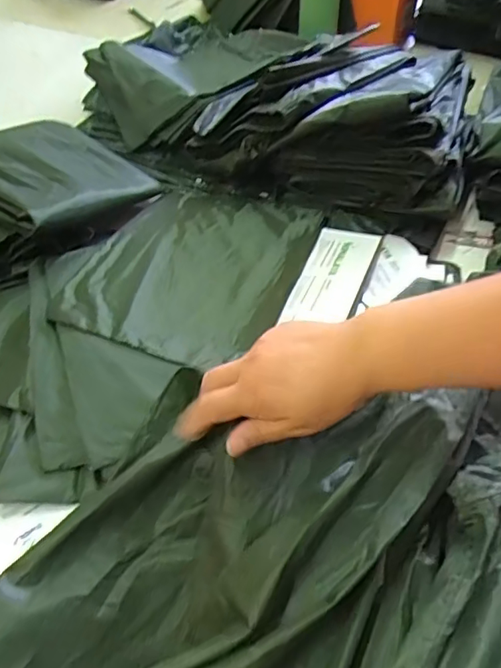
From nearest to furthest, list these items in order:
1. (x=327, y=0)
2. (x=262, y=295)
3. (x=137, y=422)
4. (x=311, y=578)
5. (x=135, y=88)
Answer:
(x=311, y=578), (x=137, y=422), (x=262, y=295), (x=135, y=88), (x=327, y=0)

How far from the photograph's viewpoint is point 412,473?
38.2cm

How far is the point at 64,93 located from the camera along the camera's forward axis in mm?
992

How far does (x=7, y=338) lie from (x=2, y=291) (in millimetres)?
80

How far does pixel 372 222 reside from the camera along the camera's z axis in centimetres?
61.3

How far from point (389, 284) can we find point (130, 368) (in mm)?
275

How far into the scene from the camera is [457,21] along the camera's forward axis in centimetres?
90.5

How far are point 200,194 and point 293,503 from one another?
0.432 meters

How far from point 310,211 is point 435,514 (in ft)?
1.190

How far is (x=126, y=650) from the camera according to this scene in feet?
1.246

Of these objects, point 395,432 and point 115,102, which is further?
point 115,102

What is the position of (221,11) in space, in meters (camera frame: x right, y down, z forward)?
(-0.057, -0.627, 0.970)

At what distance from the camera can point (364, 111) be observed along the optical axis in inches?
21.16

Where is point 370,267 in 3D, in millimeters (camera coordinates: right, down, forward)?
(127, -72, 562)

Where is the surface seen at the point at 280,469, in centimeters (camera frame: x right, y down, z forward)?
(2.2, 9.9, 40.1)

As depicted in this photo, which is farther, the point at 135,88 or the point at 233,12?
the point at 233,12

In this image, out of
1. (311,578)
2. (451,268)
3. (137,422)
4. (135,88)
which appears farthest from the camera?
(135,88)

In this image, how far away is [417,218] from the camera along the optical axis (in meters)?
0.607

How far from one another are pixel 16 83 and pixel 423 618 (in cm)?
110.4

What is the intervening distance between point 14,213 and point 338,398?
42.6cm

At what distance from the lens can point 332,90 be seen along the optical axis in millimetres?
595

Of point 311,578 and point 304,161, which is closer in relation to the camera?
point 311,578

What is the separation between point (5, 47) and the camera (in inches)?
39.44
